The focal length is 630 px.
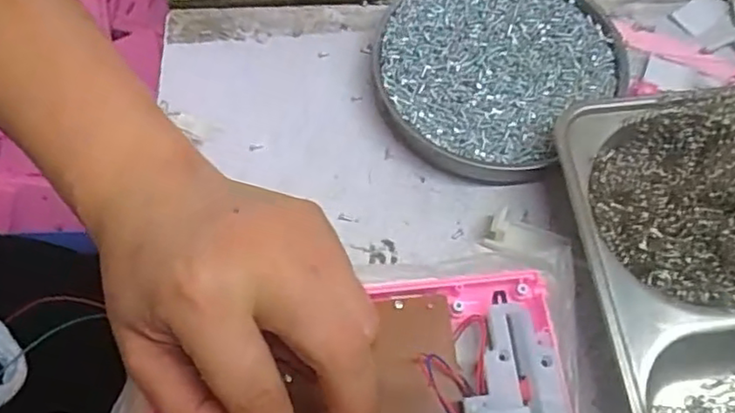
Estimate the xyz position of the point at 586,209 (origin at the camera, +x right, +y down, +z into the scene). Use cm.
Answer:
(10.2, 0.1, 29.2)

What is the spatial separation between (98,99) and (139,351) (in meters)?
0.109

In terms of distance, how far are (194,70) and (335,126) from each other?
91 millimetres

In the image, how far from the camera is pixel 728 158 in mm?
287

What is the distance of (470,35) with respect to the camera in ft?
1.171

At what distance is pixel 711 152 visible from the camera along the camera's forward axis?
11.47 inches

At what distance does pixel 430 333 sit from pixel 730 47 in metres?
0.264

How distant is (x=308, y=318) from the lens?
0.205m

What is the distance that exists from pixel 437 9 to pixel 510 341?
20.1 centimetres

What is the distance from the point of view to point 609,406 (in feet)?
0.942

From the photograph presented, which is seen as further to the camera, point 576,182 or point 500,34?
point 500,34

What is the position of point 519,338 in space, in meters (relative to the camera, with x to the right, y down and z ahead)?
(0.060, 0.052, 0.249)

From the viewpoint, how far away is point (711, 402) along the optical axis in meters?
0.283

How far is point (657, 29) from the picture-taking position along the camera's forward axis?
1.261 ft

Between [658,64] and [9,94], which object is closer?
[9,94]

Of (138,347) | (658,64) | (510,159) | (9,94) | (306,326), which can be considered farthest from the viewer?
(658,64)

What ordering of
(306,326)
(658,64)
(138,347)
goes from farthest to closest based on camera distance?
(658,64)
(138,347)
(306,326)

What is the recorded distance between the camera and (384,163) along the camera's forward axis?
34.5 centimetres

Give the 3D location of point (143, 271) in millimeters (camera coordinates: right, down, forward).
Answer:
(-77, 22, 218)

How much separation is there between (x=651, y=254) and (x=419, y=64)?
155 millimetres

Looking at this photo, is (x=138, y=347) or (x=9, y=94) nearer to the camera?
(x=138, y=347)

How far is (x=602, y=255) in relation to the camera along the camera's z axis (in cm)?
28.1

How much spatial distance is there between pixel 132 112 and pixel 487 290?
0.555 feet
